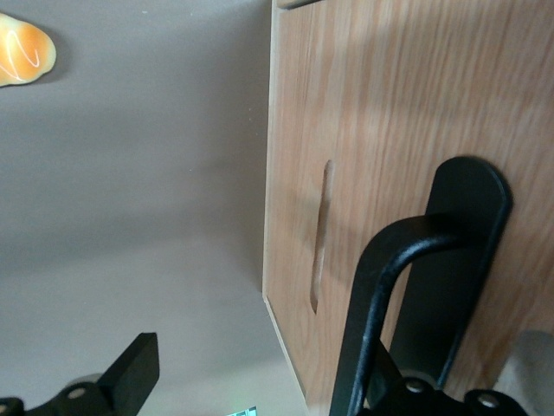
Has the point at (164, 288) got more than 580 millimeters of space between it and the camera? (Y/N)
N.
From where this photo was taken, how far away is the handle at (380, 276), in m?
Roughly 0.110 meters.
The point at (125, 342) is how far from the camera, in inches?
Roughly 16.0 inches.
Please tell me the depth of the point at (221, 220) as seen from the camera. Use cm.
Roughly 37.4 centimeters.
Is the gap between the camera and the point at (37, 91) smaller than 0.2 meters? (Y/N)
N.
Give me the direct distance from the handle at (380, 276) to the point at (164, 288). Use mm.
Roughly 333 millimeters.
